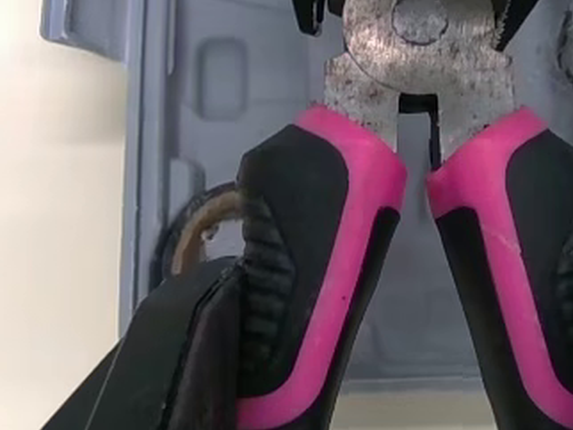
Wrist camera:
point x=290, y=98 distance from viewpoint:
19 cm
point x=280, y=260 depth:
9 cm
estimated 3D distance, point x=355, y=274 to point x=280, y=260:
1 cm
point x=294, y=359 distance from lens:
8 cm
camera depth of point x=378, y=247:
9 cm
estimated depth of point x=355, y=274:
9 cm
